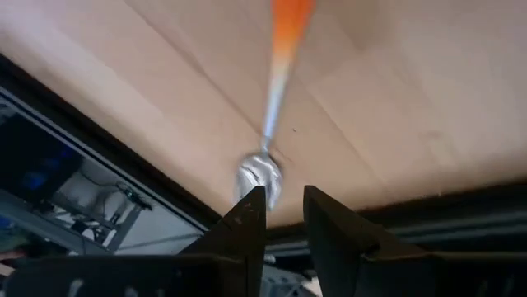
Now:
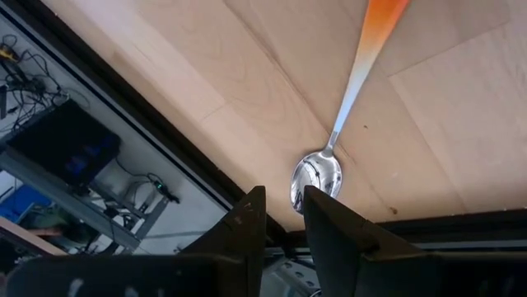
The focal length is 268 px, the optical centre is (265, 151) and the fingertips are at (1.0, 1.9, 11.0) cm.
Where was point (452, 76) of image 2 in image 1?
[358, 83]
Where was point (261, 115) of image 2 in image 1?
[197, 124]
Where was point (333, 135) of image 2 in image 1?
[265, 140]
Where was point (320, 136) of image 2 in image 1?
[255, 141]
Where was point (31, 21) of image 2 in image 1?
out of view
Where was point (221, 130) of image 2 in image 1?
[164, 141]
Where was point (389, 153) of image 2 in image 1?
[320, 153]
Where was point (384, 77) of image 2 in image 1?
[302, 87]
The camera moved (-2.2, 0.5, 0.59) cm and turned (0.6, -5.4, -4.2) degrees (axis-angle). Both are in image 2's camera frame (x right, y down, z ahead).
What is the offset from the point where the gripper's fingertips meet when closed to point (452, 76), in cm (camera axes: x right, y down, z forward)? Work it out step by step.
Match in image 1: (358, 83)
Lens distortion: small
Corrected for the turn = (358, 83) rotated by (-0.6, 5.4, 4.2) degrees = (392, 92)
Disparity in x = 392 - 452 = -60 px
Pixels from centre = 392 - 265 = 127 px
Depth = (focal length · move right - pixels from centre · move ahead) / disparity = (268 · (-2.2) - 127 · 0.59) / (-60) = (-589.6 - 74.93) / (-60) = -664.53 / (-60) = 11.1 cm
Right of the camera ≈ 7.9 cm
Down from the camera ≈ -3.2 cm
Offset = (right, down, depth) - fingertips = (7.9, -3.2, 11.1) - (1.0, 1.9, 11.0) = (6.9, -5.1, 0.1) cm
If I closed now, would that point be between the fingertips? no
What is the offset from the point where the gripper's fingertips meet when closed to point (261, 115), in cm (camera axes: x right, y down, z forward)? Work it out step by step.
Match in image 1: (197, 124)
Lens distortion: small
Corrected for the turn = (197, 124) rotated by (-0.6, 5.4, 4.2) degrees = (225, 123)
Disparity in x = 225 - 261 = -36 px
Pixels from centre = 225 - 265 = -40 px
Depth = (focal length · move right - pixels from centre · move ahead) / disparity = (268 · (-2.2) - (-40) · 0.59) / (-36) = (-589.6 - (-23.6)) / (-36) = -566 / (-36) = 15.7 cm
Right of the camera = (x - centre x) · depth / focal length = (261 - 265) · 15.7 / 268 = -0.2 cm
Down from the camera = (y - centre y) · depth / focal length = (115 - 151) · 15.7 / 268 = -2.1 cm
Offset = (right, down, depth) - fingertips = (-0.2, -2.1, 15.7) - (1.0, 1.9, 11.0) = (-1.2, -4.0, 4.7) cm
If I closed now, would that point be between the fingertips? no
